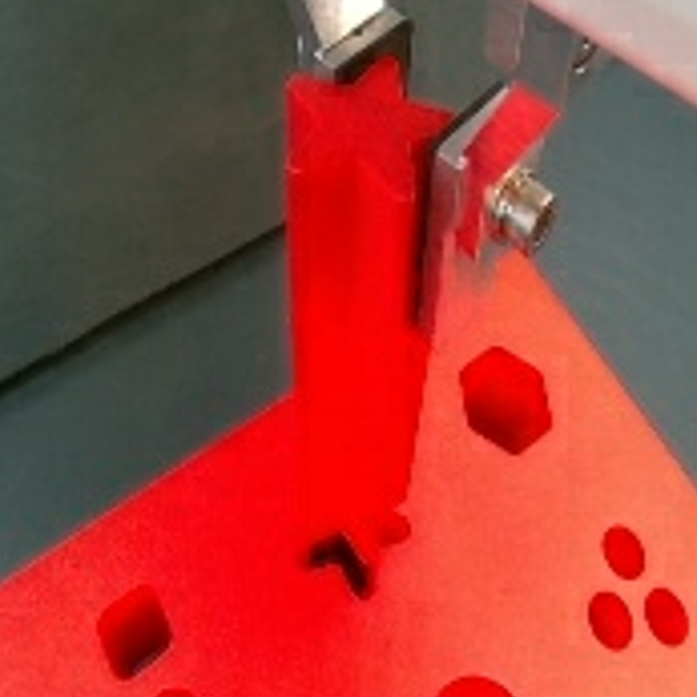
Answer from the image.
**Question:** Is the surface at (445, 553) further back in the scene than the surface at (630, 364)?
[A] Yes
[B] No
**Answer:** B

**Question:** How far back from the lens is the surface at (606, 271)?
[A] 0.335 metres
[B] 0.213 metres
**Answer:** A

**Question:** The surface at (288, 477) nearer to the lens than the surface at (219, 6)?
[A] No
[B] Yes
**Answer:** B

**Question:** Camera-to-surface at (630, 614) range?
[A] 0.200 metres
[B] 0.351 metres
**Answer:** A

**Question:** Compute the depth of the surface at (275, 562) in camera coordinates.
[A] 0.401 metres
[B] 0.196 metres
[C] 0.574 metres
[D] 0.280 metres
**Answer:** B

**Question:** Not the pixel distance, the real one: how far is the surface at (445, 553) from the surface at (630, 364)?
[A] 0.403 metres
[B] 0.642 metres
[C] 0.252 metres
[D] 0.158 metres
**Answer:** D

